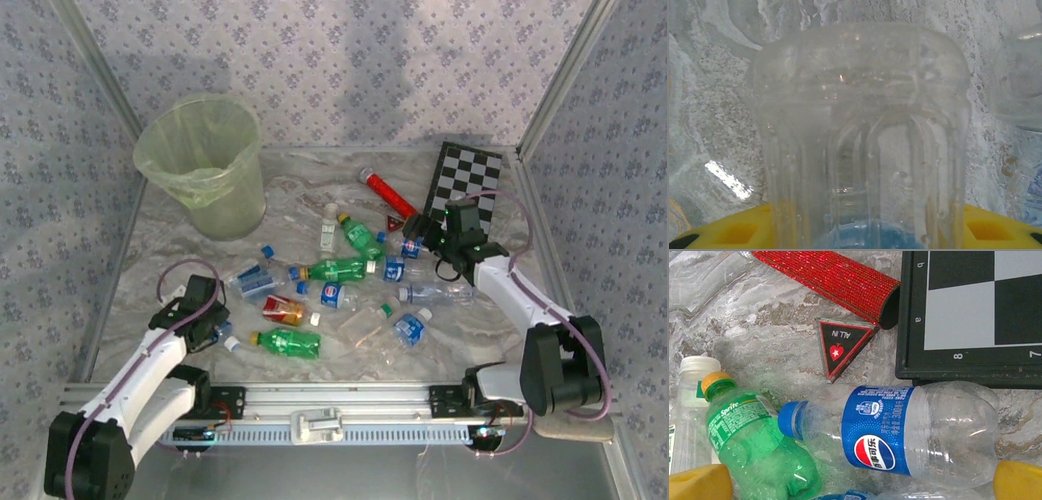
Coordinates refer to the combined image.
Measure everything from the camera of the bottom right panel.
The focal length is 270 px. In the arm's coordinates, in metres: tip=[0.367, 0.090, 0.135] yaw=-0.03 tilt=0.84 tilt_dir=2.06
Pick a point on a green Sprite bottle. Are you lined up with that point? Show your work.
Green Sprite bottle: at (754, 450)
Spot straight below the gripper: (916, 464)
Error right in the image ~ -0.127 m
Error up in the image ~ 0.008 m
Image right, in the arm's axes = (cos(yaw), sin(yaw)) = (cos(-0.03), sin(-0.03)) = (1.000, -0.030)
Image up, in the arm's axes = (-sin(yaw), cos(yaw)) = (0.030, 1.000)
Move = error right * image right + error up * image up = -0.127 * (1.000, -0.030) + 0.008 * (0.030, 1.000) = (-0.127, 0.012) m
Target = tip + move = (0.367, 0.090) + (-0.127, 0.012) = (0.240, 0.102) m
Distance to move = sqrt((-0.127)**2 + 0.012**2) = 0.128 m
Lined up (within 0.02 m)? 0.128 >= 0.02, so no
